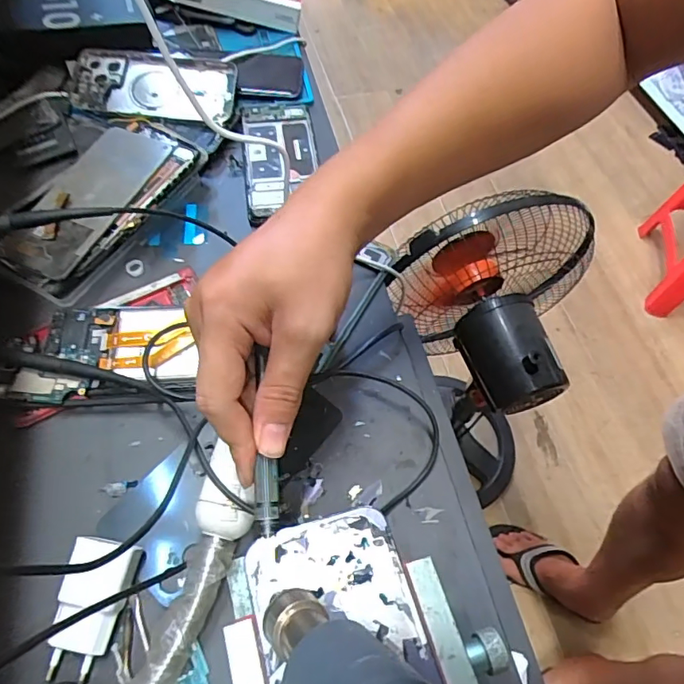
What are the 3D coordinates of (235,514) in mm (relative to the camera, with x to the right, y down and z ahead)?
(-61, 99, 293)

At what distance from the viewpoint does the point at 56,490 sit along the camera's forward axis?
34.4 centimetres

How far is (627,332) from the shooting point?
4.343 feet

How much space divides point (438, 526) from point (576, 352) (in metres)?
1.10

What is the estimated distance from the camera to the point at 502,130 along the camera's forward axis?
1.012 feet

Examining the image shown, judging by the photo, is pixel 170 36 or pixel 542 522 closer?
pixel 170 36

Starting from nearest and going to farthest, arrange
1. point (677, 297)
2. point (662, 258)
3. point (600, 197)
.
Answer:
point (677, 297) < point (662, 258) < point (600, 197)

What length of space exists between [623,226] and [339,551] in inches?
63.49

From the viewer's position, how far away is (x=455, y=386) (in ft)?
4.00

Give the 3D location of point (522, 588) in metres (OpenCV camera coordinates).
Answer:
(0.359, 0.490, 1.013)

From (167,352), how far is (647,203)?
5.289ft

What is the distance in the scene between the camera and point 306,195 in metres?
0.28

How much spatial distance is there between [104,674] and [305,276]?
9.81 inches

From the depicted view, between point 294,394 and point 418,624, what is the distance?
127mm

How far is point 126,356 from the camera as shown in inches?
14.65

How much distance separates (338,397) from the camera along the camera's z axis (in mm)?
383

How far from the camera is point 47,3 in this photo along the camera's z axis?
52.9 centimetres

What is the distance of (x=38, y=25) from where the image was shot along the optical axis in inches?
20.04

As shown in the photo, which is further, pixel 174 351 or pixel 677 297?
pixel 677 297

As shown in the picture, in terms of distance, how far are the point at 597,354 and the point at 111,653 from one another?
4.187 ft

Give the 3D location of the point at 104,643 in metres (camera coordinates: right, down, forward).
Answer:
(-0.134, 0.170, 0.289)

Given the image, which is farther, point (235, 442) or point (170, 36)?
point (170, 36)

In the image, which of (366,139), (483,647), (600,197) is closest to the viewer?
(483,647)
